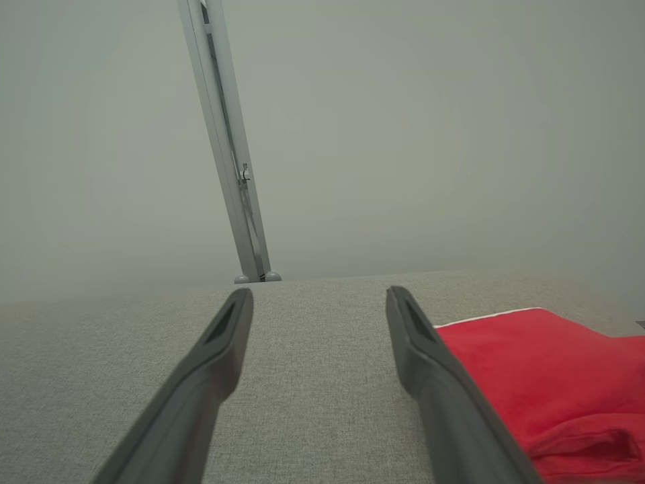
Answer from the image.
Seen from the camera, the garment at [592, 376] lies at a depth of 0.205 m.
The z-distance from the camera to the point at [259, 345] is 0.347 m.
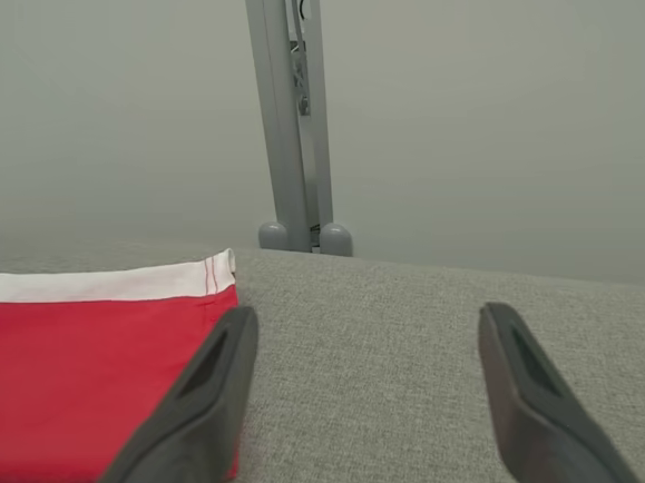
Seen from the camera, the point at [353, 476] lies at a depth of 0.198 m.
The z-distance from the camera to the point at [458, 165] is 0.572 m.
